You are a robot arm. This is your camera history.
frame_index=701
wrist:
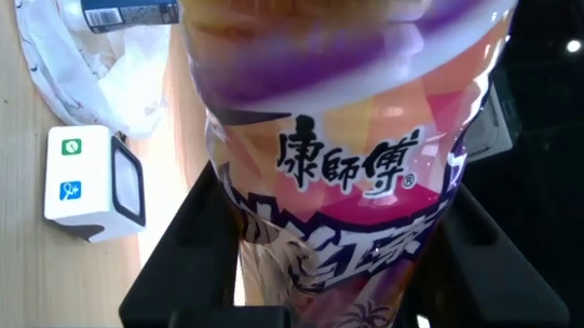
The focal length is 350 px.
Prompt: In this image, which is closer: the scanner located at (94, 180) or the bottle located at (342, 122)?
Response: the bottle

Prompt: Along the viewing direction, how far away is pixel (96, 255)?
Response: about 17 inches

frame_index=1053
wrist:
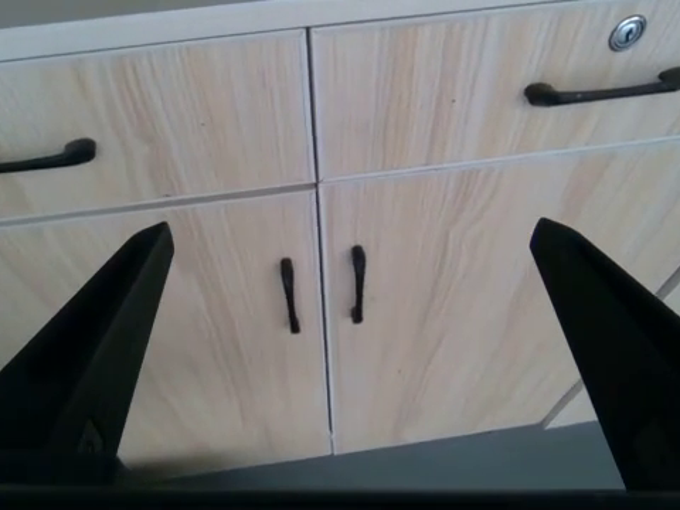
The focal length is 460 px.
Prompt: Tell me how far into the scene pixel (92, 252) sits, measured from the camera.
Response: about 18 inches

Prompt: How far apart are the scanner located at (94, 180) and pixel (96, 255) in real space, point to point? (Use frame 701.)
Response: about 6 inches

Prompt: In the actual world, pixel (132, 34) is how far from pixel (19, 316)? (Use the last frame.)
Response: about 15 inches

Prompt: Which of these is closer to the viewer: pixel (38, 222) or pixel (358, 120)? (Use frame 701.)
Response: pixel (358, 120)

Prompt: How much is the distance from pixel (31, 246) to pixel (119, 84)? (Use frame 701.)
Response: about 12 inches

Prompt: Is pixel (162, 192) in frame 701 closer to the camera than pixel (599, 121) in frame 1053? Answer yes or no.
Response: no

